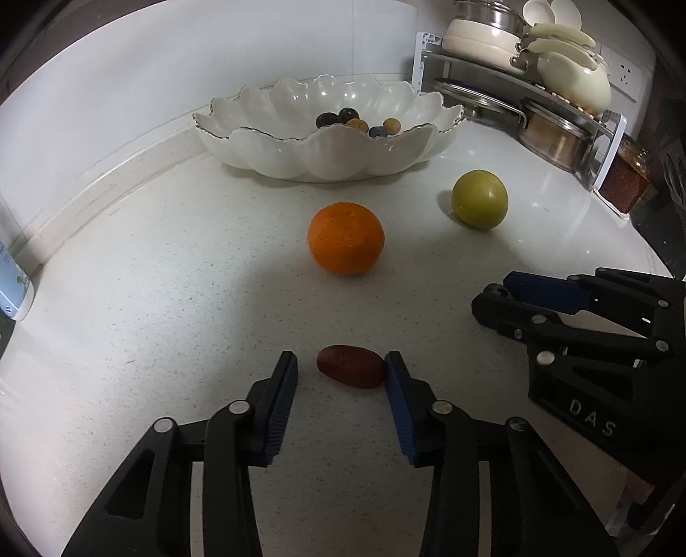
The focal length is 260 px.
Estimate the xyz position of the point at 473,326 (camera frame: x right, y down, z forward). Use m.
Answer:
(0.078, 0.021, 0.141)

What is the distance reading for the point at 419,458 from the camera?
0.198ft

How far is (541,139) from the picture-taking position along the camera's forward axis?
308 millimetres

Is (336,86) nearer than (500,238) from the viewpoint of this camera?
No

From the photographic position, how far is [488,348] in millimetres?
132

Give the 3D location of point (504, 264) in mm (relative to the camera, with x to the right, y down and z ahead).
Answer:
(124, -20, 171)

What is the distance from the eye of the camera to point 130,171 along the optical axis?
0.764 ft

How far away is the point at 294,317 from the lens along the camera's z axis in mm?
145

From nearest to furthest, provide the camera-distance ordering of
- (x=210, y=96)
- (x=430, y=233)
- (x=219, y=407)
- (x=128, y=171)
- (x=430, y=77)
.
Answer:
(x=219, y=407)
(x=430, y=233)
(x=128, y=171)
(x=210, y=96)
(x=430, y=77)

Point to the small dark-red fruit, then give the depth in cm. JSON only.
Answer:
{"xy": [350, 372], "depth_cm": 11.4}

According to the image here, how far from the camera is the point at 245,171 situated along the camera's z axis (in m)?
0.247

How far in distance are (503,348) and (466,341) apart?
0.083 ft

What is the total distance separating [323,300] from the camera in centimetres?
15.2

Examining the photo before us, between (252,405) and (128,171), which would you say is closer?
(252,405)

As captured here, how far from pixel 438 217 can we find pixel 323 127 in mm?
116

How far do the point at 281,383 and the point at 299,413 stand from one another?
0.105ft

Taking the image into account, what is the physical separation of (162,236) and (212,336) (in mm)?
123

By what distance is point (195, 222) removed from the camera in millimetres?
199
